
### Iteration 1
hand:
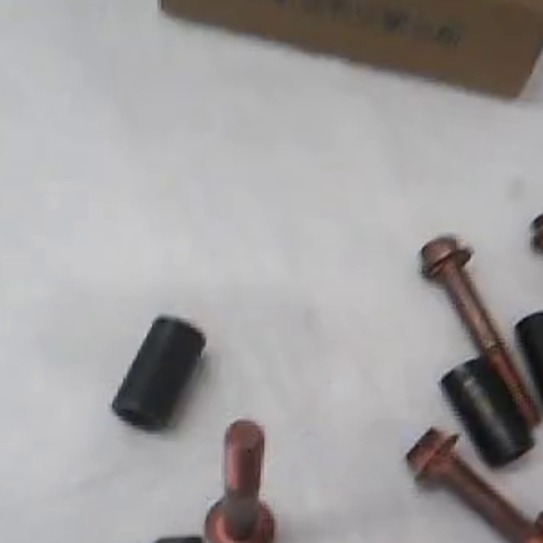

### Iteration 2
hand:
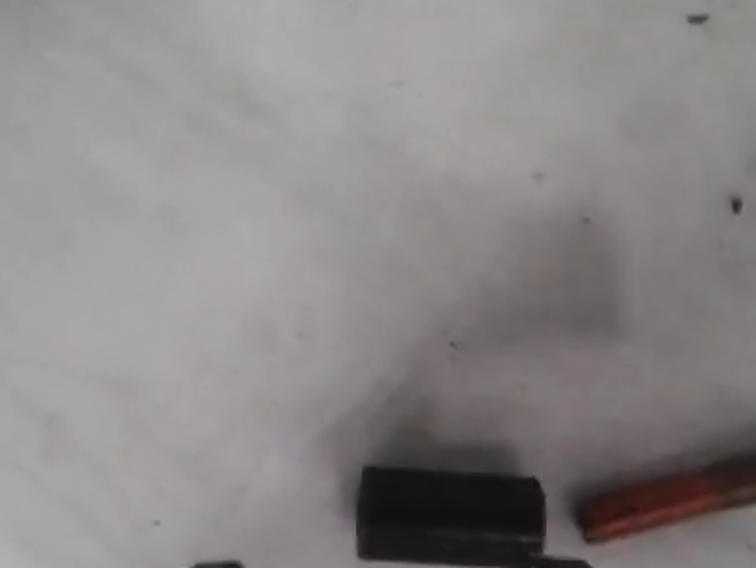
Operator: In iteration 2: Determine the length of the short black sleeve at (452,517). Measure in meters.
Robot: 0.035 m
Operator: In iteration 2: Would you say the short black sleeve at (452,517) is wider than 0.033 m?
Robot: no
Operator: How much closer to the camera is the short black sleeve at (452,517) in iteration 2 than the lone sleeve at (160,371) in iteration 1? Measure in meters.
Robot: 0.094 m
